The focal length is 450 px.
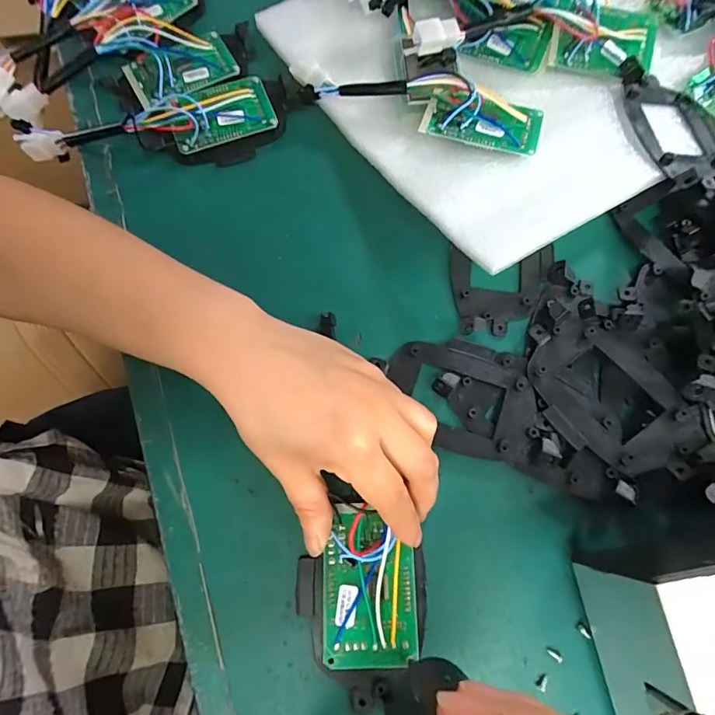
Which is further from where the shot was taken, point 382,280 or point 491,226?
point 382,280

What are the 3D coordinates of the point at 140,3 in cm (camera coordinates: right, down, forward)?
(-18.2, -29.6, 37.6)

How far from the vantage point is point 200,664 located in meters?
0.239

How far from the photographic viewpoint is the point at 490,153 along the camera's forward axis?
310 millimetres

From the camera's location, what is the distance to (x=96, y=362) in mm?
661

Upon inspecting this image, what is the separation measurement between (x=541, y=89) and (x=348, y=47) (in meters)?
0.158

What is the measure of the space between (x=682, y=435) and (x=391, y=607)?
191 millimetres

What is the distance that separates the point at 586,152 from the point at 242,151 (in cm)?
24.8

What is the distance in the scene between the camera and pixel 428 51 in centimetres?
32.9

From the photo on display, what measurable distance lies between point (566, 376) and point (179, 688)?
35.2 cm

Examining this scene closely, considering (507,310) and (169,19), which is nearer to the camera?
(507,310)

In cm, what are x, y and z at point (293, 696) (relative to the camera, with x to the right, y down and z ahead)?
(-3.4, 17.8, 23.6)

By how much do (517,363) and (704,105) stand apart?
26.1 centimetres

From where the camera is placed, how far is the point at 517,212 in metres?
0.285

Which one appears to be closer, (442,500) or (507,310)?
(442,500)

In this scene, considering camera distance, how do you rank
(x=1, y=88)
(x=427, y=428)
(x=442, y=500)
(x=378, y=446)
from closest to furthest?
(x=378, y=446), (x=427, y=428), (x=442, y=500), (x=1, y=88)

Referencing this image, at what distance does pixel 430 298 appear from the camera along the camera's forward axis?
30.7cm

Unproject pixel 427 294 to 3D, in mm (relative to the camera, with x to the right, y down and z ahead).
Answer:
(48, -43, 308)

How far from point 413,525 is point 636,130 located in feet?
1.040

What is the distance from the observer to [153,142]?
0.332m

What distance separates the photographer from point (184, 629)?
0.796 feet

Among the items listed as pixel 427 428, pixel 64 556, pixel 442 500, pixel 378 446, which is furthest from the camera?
pixel 64 556

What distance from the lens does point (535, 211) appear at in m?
0.286
